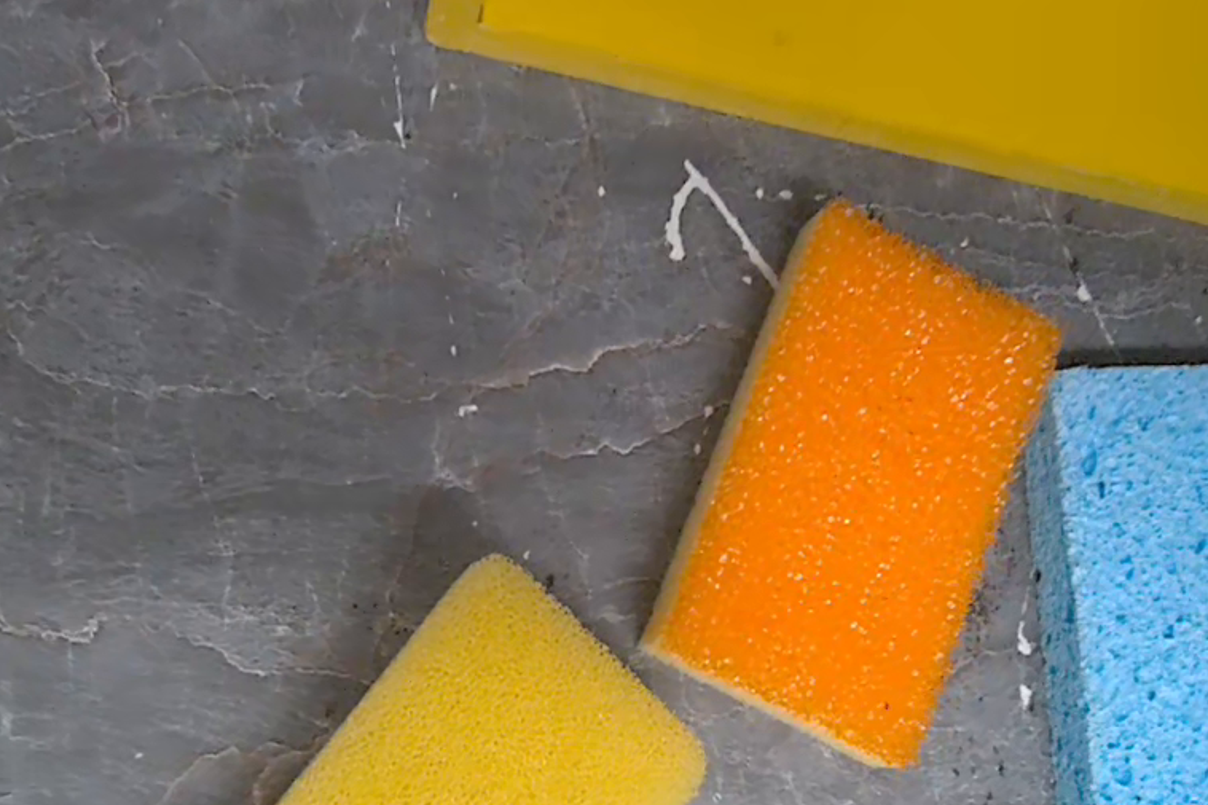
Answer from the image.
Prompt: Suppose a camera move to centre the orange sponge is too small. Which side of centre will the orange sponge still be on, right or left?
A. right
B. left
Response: A

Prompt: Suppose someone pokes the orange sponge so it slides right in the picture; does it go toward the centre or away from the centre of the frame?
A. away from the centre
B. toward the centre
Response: A

